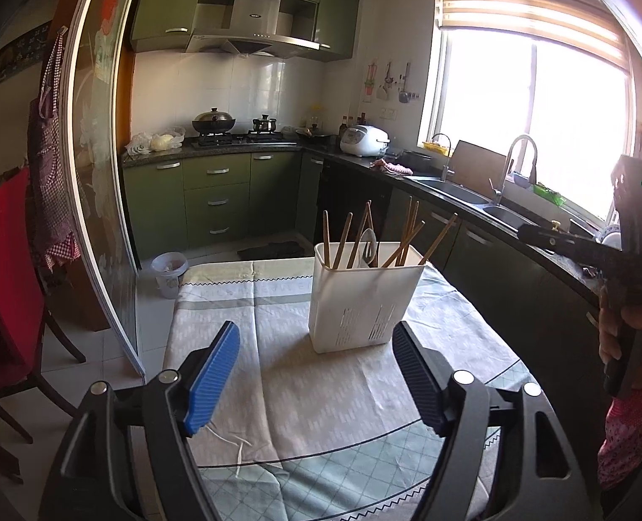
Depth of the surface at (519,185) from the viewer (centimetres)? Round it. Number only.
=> 109
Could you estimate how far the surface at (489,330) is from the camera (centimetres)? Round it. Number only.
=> 44
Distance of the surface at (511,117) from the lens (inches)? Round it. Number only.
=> 42
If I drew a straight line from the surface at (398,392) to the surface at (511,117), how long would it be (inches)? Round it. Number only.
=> 65
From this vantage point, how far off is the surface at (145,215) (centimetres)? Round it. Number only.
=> 139
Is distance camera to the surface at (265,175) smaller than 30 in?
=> no
